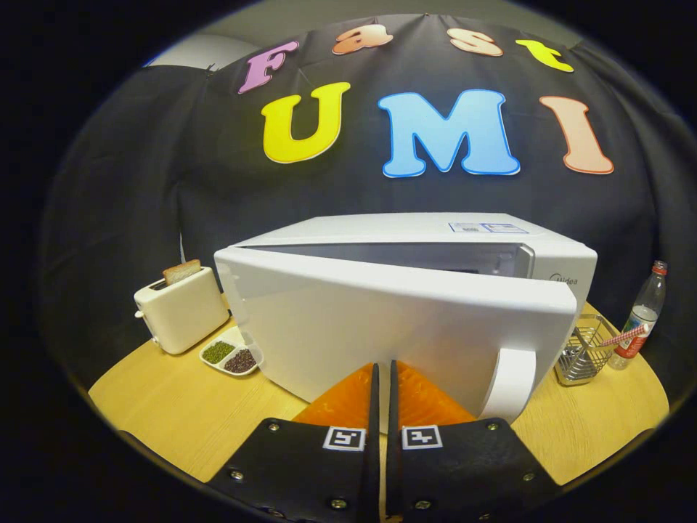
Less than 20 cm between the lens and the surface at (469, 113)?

No.

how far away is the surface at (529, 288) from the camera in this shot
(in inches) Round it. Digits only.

4

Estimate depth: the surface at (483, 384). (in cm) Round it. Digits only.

11

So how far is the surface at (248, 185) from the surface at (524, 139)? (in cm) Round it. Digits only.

80

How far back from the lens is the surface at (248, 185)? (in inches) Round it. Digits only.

27

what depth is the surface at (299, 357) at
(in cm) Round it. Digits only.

21

